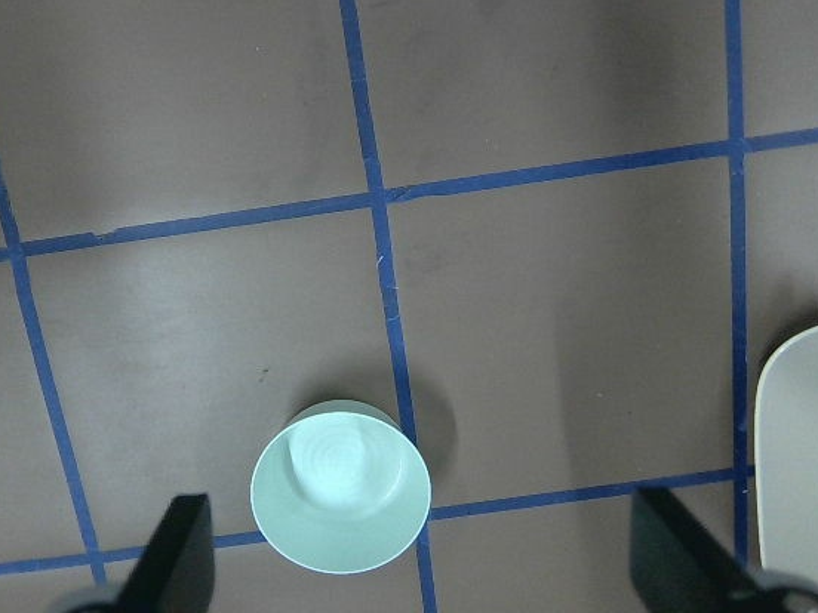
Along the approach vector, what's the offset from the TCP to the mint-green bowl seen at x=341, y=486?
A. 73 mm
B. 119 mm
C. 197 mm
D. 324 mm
D. 324 mm
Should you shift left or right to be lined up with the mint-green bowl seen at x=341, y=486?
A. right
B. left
B. left
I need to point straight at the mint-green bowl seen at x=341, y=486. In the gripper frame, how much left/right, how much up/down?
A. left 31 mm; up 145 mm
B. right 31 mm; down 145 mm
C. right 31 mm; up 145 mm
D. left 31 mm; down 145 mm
D. left 31 mm; down 145 mm
